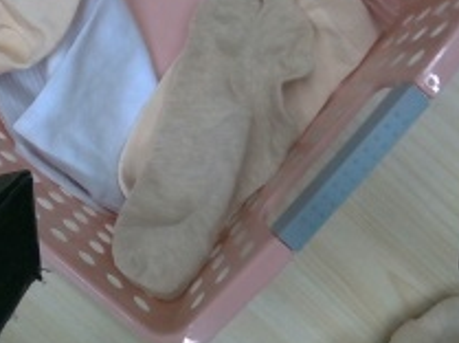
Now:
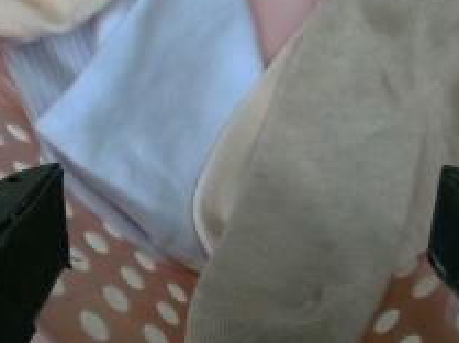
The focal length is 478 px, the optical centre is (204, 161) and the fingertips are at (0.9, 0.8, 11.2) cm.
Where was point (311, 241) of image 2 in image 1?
[187, 185]
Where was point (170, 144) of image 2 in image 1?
[99, 134]
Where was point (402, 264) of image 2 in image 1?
[247, 196]
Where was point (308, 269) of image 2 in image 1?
[185, 201]
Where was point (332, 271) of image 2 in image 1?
[199, 200]
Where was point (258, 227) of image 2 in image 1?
[156, 180]
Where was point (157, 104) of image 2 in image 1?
[89, 109]
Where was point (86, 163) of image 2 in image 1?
[46, 148]
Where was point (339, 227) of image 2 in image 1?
[203, 175]
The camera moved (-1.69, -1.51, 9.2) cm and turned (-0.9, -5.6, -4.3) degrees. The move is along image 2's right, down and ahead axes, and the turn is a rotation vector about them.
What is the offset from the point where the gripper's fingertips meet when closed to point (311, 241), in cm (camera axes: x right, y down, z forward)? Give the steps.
In image 1: (187, 185)
Lens distortion: small
With the camera's turn undone = (187, 185) rotated by (0.9, 5.6, 4.3) degrees = (232, 178)
Shift in x = 232 - 311 = -79 px
Pixels from centre = 232 - 204 = 28 px
Depth = (focal length * move right - pixels from centre * move ahead) / shift = (478 * (-1.69) - 28 * 9.2) / (-79) = (-807.82 - 257.6) / (-79) = -1065.42 / (-79) = 13.5 cm
Right of the camera = (x - centre x) * depth / focal length = (311 - 204) * 13.5 / 478 = 3.0 cm
Down from the camera = (y - centre y) * depth / focal length = (241 - 161) * 13.5 / 478 = 2.3 cm
Offset = (right, down, depth) - fingertips = (3.0, 2.3, 13.5) - (0.9, 0.8, 11.2) = (2.1, 1.5, 2.3) cm
If I closed now, would that point be between the fingertips? no
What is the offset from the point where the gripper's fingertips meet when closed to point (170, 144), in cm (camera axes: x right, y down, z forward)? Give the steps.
In image 1: (99, 134)
Lens distortion: small
With the camera's turn undone = (99, 134) rotated by (0.9, 5.6, 4.3) degrees = (150, 121)
Shift in y = 121 - 144 = -23 px
Pixels from centre = 121 - 161 = -40 px
Depth = (focal length * move down - pixels from centre * move ahead) / shift = (478 * (-1.51) - (-40) * 9.2) / (-23) = (-721.78 - (-368)) / (-23) = -353.78 / (-23) = 15.4 cm
Right of the camera = (x - centre x) * depth / focal length = (170 - 204) * 15.4 / 478 = -1.1 cm
Down from the camera = (y - centre y) * depth / focal length = (144 - 161) * 15.4 / 478 = -0.5 cm
Offset = (right, down, depth) - fingertips = (-1.1, -0.5, 15.4) - (0.9, 0.8, 11.2) = (-2.0, -1.3, 4.2) cm
If I closed now, would that point be between the fingertips? no
